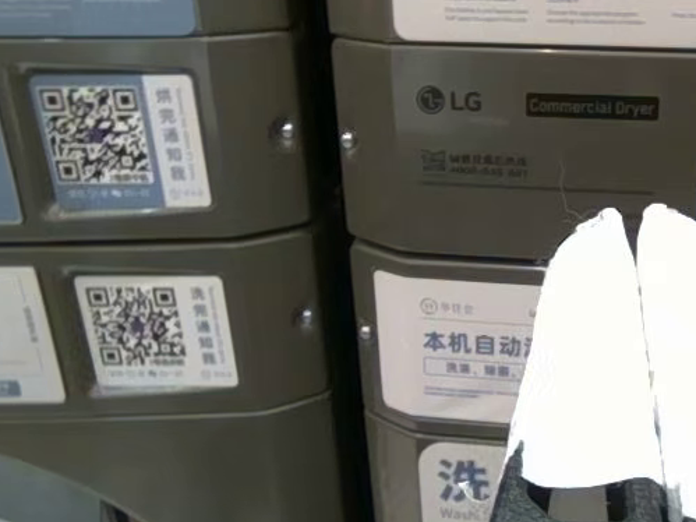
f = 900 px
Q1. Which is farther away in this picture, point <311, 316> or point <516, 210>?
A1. Point <311, 316>

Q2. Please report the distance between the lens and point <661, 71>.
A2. 485 millimeters

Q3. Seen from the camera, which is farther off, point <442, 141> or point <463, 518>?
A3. Point <463, 518>

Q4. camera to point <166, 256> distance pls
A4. 645 millimeters

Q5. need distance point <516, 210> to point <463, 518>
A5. 239 millimeters

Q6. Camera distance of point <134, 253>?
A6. 647 millimeters

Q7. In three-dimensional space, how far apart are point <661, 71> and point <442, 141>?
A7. 136 millimeters

